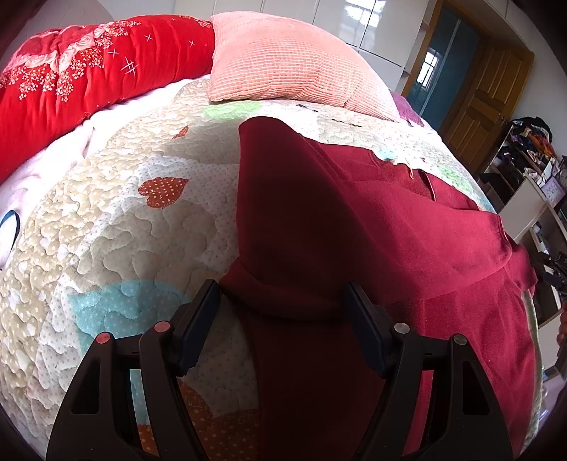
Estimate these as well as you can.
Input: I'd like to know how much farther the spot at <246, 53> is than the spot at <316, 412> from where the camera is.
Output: 0.172m.
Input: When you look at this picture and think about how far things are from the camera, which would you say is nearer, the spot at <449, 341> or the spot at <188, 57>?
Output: The spot at <449, 341>.
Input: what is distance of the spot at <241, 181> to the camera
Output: 0.148m.
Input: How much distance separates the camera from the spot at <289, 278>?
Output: 0.119m.
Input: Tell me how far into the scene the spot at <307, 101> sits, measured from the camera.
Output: 0.363m.
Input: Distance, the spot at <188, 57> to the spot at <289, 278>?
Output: 0.512m.
